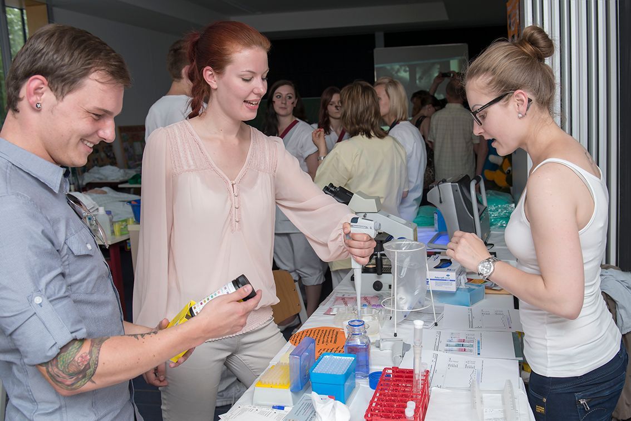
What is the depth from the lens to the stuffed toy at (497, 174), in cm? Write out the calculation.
Edge pixels: (497, 155), (497, 186)
Physical size across the view ≈ 27.9 cm
Size in pixels = 186 - 155 = 31 px
Focal length ≈ 560 px
Depth = focal length × physical size / size in pixels = 560 × 27.9 / 31 = 504.0 cm
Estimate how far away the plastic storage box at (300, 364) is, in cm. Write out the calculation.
Edge pixels: (302, 339), (302, 390)
Physical size across the view ≈ 13.6 cm
Size in pixels = 390 - 339 = 51 px
Depth = focal length × physical size / size in pixels = 560 × 13.6 / 51 = 149.3 cm
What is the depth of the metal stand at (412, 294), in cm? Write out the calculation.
Edge pixels: (401, 252), (401, 336)
Physical size across the view ≈ 30.7 cm
Size in pixels = 336 - 252 = 84 px
Depth = focal length × physical size / size in pixels = 560 × 30.7 / 84 = 204.7 cm
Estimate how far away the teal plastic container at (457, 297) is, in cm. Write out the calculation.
Edge pixels: (433, 294), (484, 294)
Physical size across the view ≈ 21.0 cm
Size in pixels = 484 - 433 = 51 px
Depth = focal length × physical size / size in pixels = 560 × 21.0 / 51 = 230.6 cm
